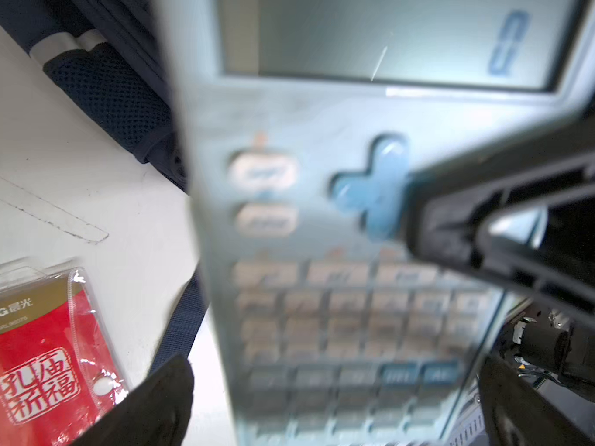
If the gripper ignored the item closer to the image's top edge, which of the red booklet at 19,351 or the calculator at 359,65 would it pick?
The red booklet

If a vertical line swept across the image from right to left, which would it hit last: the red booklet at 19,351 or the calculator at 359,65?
The red booklet

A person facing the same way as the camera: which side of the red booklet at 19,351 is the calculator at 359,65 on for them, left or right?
Right

